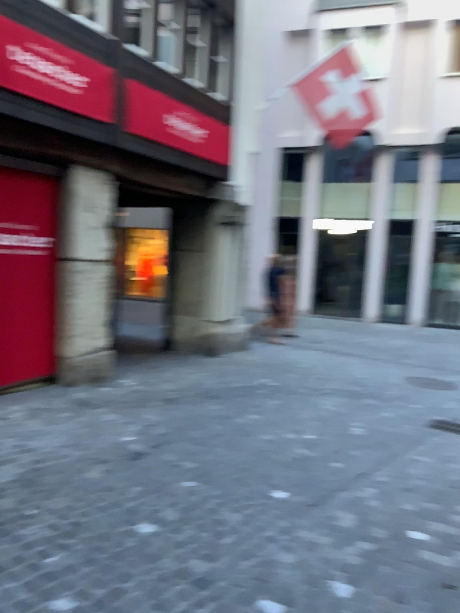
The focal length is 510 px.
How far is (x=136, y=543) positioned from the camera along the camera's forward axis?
8.15ft

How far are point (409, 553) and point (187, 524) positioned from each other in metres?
1.15

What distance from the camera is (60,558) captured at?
7.58 ft

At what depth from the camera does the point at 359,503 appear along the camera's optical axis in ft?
10.5

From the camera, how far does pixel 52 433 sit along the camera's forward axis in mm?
3910

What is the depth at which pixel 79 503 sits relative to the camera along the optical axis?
9.32 feet

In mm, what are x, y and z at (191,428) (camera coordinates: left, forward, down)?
(317, 4363, 1094)

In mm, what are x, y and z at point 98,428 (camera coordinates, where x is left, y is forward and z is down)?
(1046, 4113, 1031)

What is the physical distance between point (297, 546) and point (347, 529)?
1.26 feet

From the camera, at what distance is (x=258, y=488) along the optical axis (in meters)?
3.28

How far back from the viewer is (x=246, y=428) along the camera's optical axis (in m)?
4.52

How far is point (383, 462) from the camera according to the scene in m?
4.00

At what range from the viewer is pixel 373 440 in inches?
178

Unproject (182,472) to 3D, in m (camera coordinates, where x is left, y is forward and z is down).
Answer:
(0.31, 3.41, 1.14)
